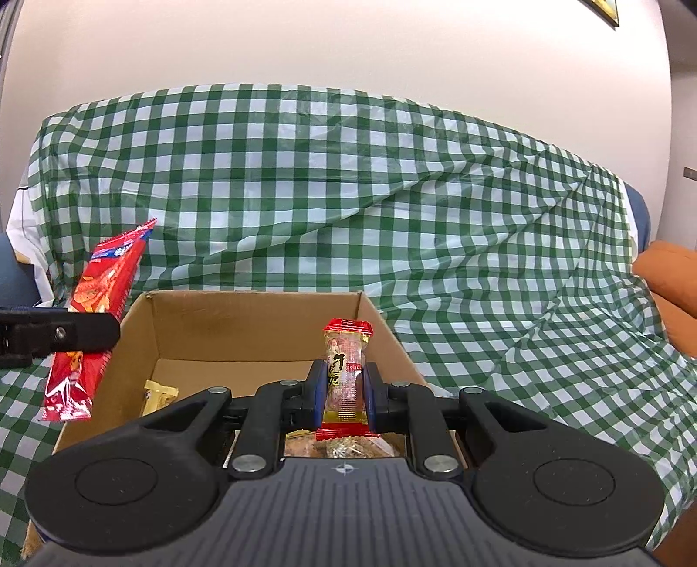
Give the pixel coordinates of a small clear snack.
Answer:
(346,371)

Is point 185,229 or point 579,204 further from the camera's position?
point 579,204

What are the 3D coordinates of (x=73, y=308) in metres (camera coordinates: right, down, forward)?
(-0.166, 0.010, 0.147)

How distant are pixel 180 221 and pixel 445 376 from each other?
53.1 centimetres

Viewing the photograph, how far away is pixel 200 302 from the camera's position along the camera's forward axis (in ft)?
1.20

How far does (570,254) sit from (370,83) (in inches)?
27.31

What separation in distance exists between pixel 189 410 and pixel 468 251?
668 mm

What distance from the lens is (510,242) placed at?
69.7cm

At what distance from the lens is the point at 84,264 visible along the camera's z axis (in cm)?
52.1

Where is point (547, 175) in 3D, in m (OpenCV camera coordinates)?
(0.547, -0.314, 0.716)

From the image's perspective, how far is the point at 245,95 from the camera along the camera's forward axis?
0.55 meters

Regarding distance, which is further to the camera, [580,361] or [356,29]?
[356,29]

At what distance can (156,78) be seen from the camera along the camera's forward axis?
21.93 inches

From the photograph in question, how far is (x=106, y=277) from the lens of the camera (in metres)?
0.16

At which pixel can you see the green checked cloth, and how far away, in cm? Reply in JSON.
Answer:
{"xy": [391, 195], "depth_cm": 62.5}

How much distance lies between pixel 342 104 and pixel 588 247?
31.22 inches

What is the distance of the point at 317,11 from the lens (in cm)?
57.4

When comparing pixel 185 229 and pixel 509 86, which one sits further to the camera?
pixel 509 86

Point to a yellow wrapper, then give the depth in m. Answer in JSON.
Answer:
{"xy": [159, 395], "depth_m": 0.292}

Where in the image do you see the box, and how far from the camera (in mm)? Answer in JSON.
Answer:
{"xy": [261, 324], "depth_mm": 398}

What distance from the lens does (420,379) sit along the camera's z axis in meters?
0.26
